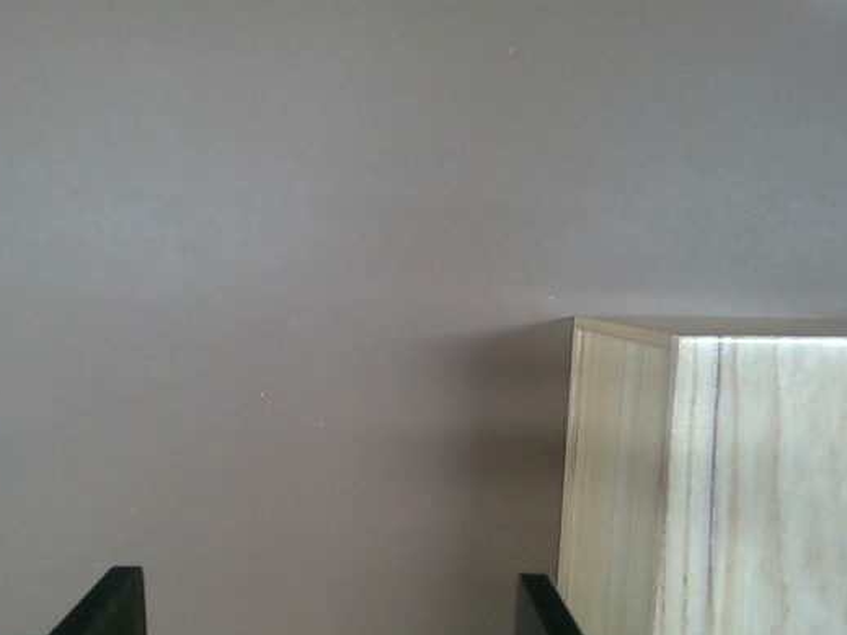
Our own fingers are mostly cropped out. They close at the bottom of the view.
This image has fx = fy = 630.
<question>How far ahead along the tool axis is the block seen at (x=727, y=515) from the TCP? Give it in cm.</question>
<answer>26.7</answer>
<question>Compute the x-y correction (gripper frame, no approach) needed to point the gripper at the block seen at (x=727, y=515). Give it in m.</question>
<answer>0.257 to the right, then 0.061 down</answer>
